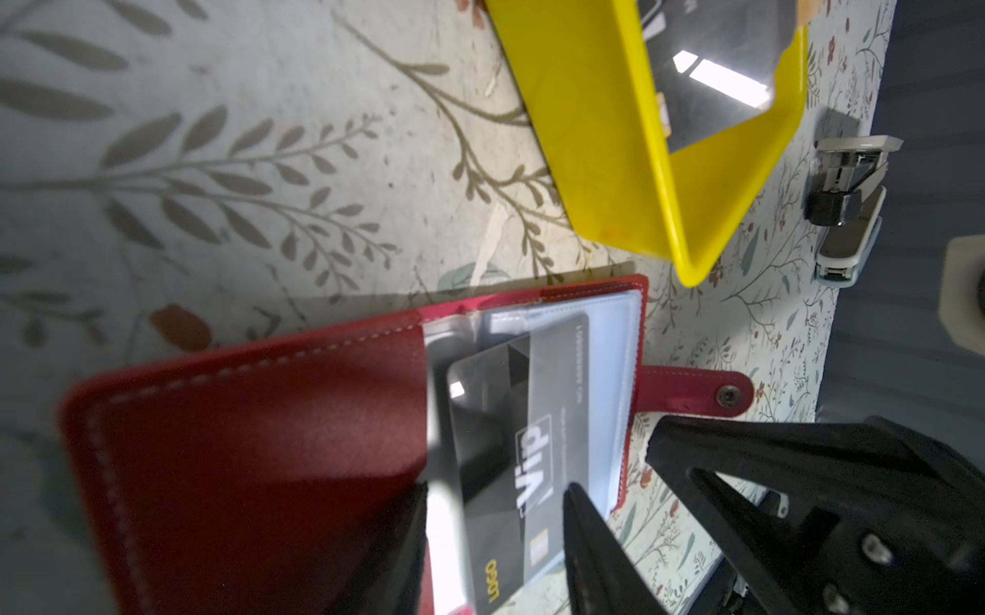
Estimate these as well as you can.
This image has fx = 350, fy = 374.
**Question:** In the picture, do the jaws of the gripper sit to the left or to the right of the yellow tray at (651, 201)?
**Answer:** Left.

**Question:** Toward the red card holder at (248, 453): must the yellow tray at (651, 201) shift left or right in the frame?
**Answer:** Left.

**Question:** Down or up in the picture: which way must the yellow tray at (651, 201) go to end up at the red card holder at (248, 453)?
**Answer:** Down.

